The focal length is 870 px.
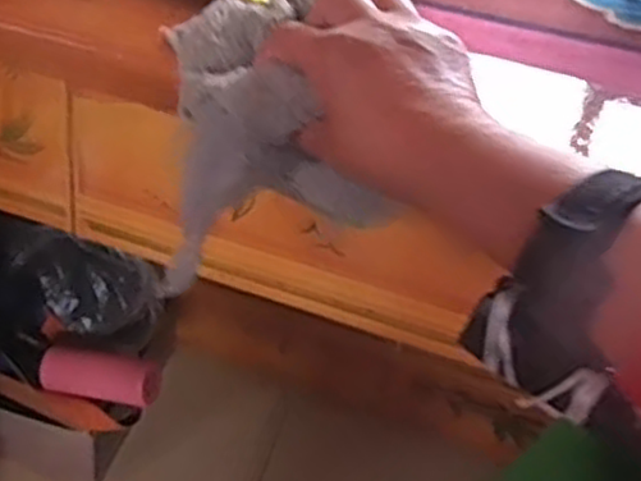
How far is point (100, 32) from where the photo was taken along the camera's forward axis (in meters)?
0.497

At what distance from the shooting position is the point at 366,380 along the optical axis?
1135 mm

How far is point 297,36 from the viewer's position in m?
0.419

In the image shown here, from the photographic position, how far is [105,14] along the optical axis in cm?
50.7

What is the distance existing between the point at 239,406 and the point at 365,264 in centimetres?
61.7

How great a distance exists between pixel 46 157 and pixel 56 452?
1.736 feet

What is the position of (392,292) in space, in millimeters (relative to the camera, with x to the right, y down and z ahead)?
(44, 32, 576)

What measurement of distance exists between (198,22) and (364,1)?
0.098 m

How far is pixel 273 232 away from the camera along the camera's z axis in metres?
0.579

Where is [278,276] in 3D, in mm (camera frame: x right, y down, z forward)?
(-30, 24, 603)

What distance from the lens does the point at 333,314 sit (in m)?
0.603

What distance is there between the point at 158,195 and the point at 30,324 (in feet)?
1.543

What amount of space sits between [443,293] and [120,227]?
0.229m

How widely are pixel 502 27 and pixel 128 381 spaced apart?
0.533 metres

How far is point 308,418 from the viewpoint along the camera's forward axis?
44.29 inches

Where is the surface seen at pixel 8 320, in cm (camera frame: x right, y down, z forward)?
(-35.0, 9.0, 96.6)

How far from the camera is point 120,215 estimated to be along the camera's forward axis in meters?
0.610

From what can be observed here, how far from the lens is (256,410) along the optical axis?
1.139 m
